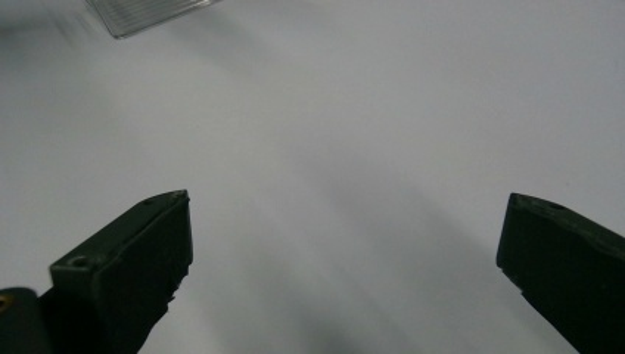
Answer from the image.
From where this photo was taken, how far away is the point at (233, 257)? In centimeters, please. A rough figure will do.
16 cm

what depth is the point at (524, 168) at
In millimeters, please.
180 mm

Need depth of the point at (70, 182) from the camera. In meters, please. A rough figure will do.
0.20 m

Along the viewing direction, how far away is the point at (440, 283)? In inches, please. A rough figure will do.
6 in

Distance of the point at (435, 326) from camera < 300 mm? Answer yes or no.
yes

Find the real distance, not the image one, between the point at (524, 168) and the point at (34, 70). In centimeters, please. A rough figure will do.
38 cm

